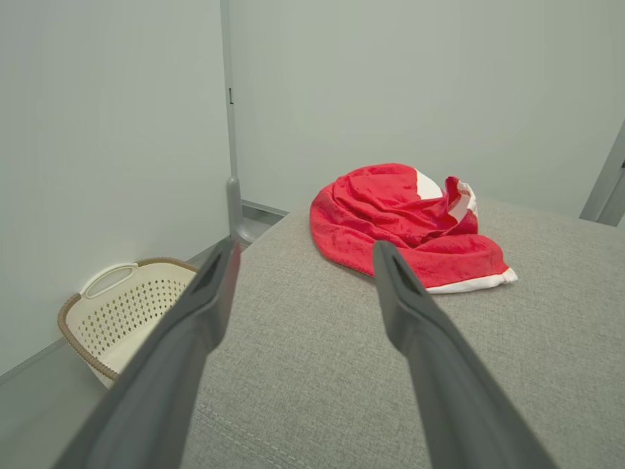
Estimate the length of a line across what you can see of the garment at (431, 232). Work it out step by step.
Physical size ≈ 21.1 cm
Edges: (312, 204), (500, 248)
Size in pixels = √((500 - 312)² + (248 - 204)²) = 193 px
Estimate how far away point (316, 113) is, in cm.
90.4
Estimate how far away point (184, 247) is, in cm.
79.4
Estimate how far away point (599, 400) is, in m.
0.222
